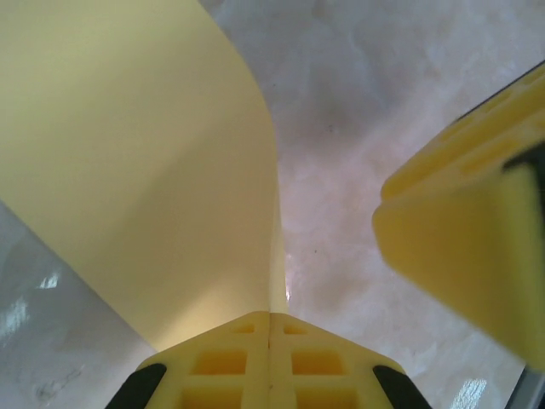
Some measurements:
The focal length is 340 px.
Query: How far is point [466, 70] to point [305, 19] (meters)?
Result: 0.116 m.
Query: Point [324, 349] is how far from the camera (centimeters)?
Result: 7.0 cm.
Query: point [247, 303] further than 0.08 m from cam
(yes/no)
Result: Yes.
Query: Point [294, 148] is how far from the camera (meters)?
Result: 0.153 m.
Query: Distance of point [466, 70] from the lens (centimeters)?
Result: 20.6 cm.
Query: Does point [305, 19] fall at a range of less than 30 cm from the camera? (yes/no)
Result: Yes.
